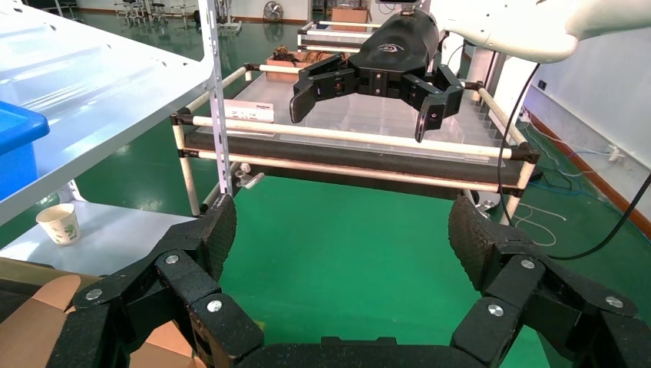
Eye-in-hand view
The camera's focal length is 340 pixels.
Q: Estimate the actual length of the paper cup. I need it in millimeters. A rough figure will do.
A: 99mm.
